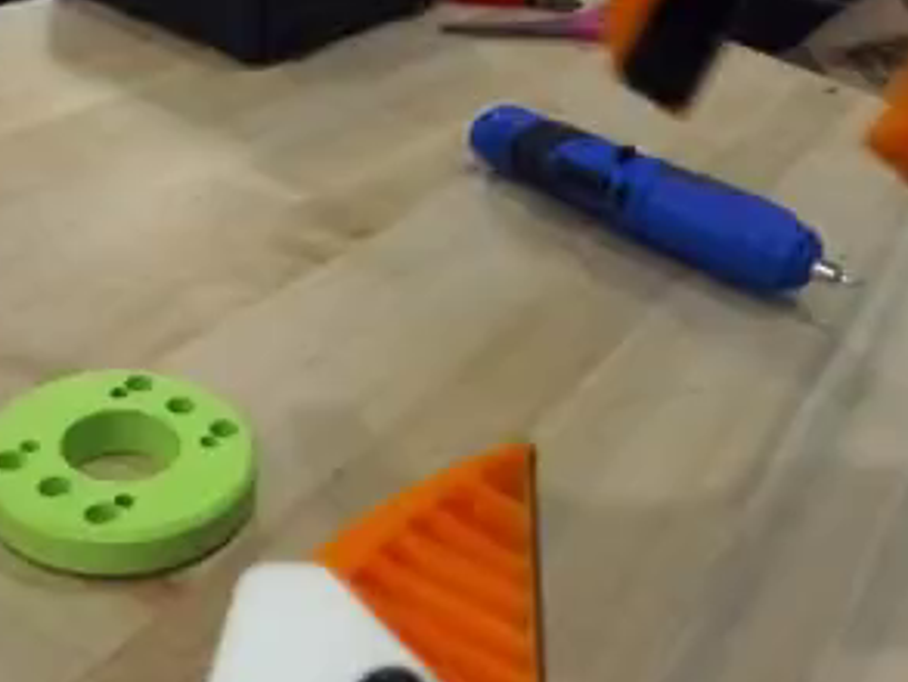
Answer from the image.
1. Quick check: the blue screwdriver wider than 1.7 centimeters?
Yes
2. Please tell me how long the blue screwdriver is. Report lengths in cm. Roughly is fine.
22 centimeters
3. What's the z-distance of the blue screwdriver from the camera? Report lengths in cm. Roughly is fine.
58 centimeters
